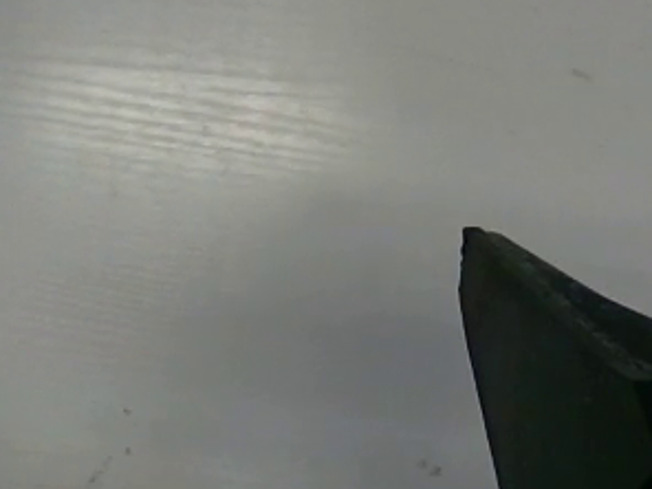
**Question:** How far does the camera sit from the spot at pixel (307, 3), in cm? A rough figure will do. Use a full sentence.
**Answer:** Looking through the camera, the spot at pixel (307, 3) is about 33 cm away.

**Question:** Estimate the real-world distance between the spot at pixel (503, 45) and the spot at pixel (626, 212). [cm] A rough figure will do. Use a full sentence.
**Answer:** A string stretched from the spot at pixel (503, 45) to the spot at pixel (626, 212) would measure 8 cm.

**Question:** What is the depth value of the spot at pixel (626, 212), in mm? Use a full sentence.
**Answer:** In camera coordinates, the spot at pixel (626, 212) has a depth of 337 mm.

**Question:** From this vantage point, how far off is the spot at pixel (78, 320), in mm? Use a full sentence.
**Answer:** The distance between the lens and the spot at pixel (78, 320) is 334 mm.

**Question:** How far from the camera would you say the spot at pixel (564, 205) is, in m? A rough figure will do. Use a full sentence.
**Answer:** The camera sees the spot at pixel (564, 205) at a depth of 0.34 m.

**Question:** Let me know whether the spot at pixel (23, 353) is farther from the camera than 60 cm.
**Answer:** no

